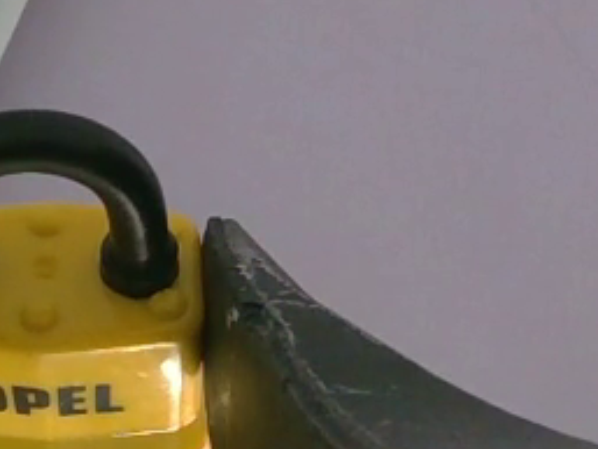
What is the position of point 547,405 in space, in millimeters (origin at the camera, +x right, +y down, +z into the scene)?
(167, 124, 773)

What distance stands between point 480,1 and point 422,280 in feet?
0.716

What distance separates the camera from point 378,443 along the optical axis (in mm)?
76

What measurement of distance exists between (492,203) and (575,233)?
60 millimetres

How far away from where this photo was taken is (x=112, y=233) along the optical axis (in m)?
0.131

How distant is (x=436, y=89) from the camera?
0.795 m

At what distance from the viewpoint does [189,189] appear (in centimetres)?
78.4

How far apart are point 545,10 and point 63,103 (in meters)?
0.376

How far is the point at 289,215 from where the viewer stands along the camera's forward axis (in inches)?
30.83

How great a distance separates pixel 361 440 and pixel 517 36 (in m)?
0.756

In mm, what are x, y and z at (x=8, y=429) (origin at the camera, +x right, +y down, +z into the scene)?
(-41, 29, 139)

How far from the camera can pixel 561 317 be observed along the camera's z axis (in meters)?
0.780

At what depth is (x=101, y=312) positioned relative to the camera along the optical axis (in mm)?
132

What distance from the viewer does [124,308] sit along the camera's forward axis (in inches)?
5.26

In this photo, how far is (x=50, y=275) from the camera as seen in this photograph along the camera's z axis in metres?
0.134

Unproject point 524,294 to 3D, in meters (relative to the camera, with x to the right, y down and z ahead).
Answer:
(0.155, 0.047, 0.780)

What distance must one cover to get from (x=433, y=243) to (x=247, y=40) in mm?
208

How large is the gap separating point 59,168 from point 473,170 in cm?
68.6
